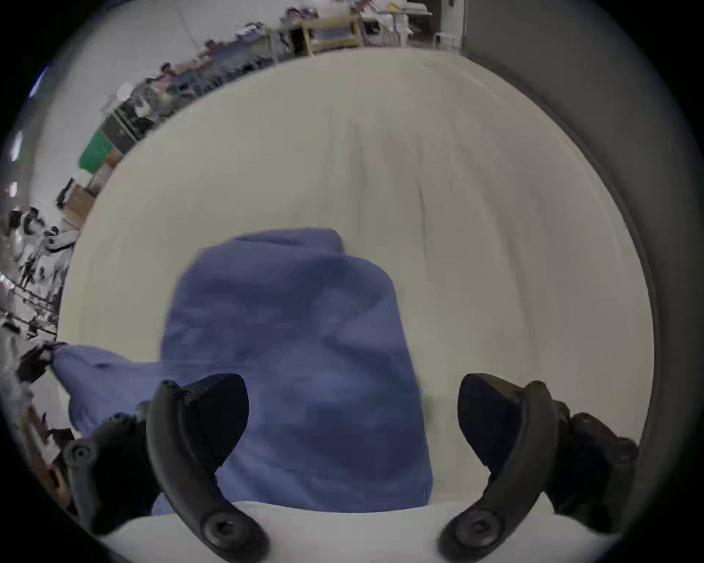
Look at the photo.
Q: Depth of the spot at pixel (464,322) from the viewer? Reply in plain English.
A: The camera is 0.123 m from the spot at pixel (464,322).
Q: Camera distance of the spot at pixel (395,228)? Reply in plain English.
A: Maybe 0.151 m.
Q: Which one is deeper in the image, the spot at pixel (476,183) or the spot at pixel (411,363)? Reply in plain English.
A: My answer is the spot at pixel (476,183).
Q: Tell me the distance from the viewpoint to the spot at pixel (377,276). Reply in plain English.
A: Its depth is about 0.141 m.
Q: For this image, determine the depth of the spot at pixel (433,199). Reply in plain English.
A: Roughly 0.156 m.
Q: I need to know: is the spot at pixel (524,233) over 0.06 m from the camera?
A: yes
